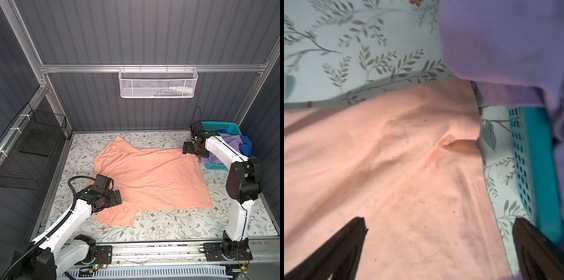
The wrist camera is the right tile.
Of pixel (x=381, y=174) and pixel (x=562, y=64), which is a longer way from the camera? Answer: Pixel (x=381, y=174).
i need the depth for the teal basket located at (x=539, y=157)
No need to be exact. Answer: 0.08 meters.
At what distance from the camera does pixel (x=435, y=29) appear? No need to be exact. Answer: 0.18 meters.
